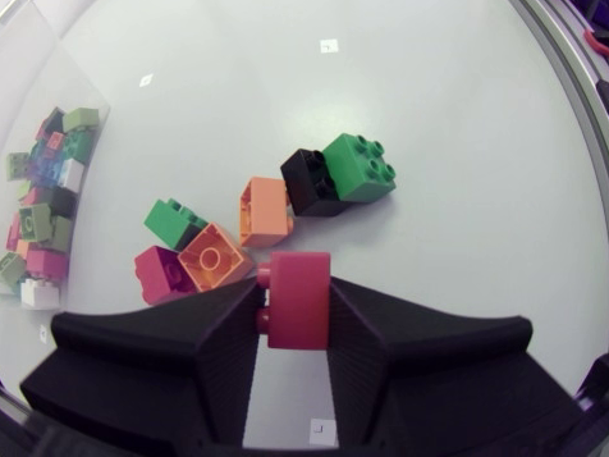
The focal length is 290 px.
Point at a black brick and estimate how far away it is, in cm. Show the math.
Location: (306, 179)
Opposite edges: (290, 155), (328, 216)
Apparent span = sqrt((328 - 290)^2 + (216 - 155)^2) = 72 px
True span ≈ 3.9 cm
Depth = focal length * true span / apparent span = 290 * 3.9 / 72 = 15.7 cm
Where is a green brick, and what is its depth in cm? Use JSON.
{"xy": [172, 220], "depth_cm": 16.1}
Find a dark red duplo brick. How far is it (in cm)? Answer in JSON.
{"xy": [302, 280], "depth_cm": 9.0}
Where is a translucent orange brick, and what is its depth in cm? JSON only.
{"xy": [214, 256], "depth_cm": 16.4}
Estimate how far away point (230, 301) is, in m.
0.068
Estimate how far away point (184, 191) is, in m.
0.204
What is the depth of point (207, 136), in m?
0.216
